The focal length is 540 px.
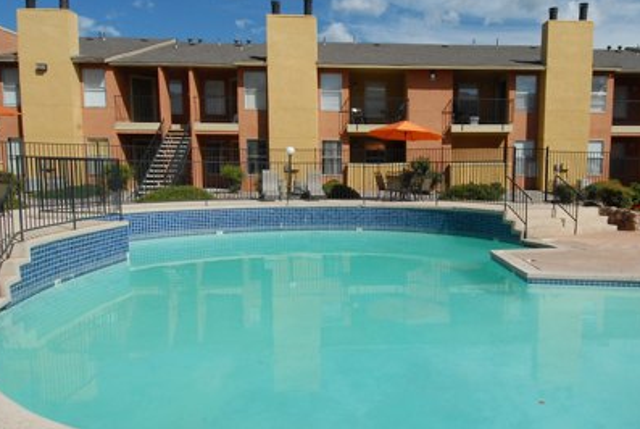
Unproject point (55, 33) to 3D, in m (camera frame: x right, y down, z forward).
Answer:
(-10.30, -7.16, 22.78)

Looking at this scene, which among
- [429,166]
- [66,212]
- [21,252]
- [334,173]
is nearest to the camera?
[21,252]

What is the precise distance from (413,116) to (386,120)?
178cm

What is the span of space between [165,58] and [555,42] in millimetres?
16026

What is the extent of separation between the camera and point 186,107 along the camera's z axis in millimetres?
24507

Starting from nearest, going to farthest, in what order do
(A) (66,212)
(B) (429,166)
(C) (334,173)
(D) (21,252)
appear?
(D) (21,252) < (A) (66,212) < (B) (429,166) < (C) (334,173)

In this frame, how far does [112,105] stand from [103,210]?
11.7 meters

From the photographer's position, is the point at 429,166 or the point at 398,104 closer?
the point at 429,166

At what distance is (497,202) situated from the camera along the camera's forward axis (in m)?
16.5

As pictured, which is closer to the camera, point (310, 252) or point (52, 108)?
point (310, 252)

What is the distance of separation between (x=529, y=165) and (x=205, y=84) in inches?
574

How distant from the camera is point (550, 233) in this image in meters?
12.9

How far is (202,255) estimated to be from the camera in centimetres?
1272

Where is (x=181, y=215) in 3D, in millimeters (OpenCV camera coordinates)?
(-3663, 13, 15134)

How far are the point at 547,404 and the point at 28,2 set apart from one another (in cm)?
2522

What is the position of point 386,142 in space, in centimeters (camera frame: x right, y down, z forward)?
(292, -315, 2362)

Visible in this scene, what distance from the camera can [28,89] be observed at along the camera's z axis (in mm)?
23096

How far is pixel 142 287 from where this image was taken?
9903 millimetres

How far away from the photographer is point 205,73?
2432 centimetres

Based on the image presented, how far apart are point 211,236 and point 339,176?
29.0ft

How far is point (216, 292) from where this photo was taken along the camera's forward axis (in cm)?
955

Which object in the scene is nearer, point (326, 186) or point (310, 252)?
point (310, 252)

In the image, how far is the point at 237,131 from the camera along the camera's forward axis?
901 inches
